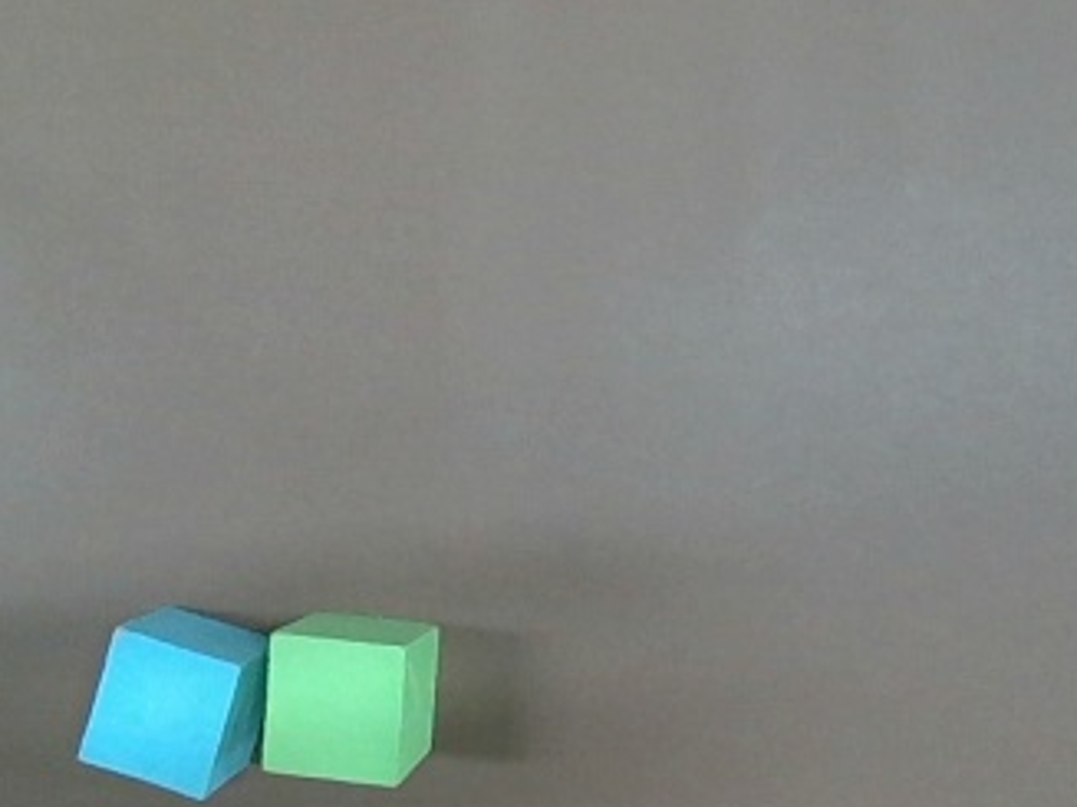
Suppose I flip the picture like a mirror. Where does the green foam cube located at (350, 676) land relative to the blue block located at (182, 683): left or right?
=> left
To line the blue block located at (182, 683) up horizontally with the green foam cube located at (350, 676) in the image, which way should it slide, right or left?
=> right
